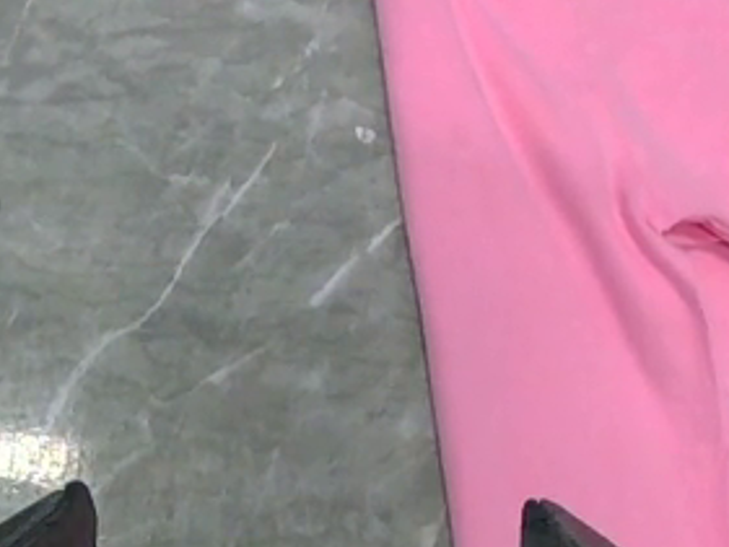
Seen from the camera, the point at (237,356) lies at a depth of 13.1 inches.
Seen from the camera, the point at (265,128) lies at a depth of 14.1 inches.
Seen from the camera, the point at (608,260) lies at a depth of 14.8 inches.
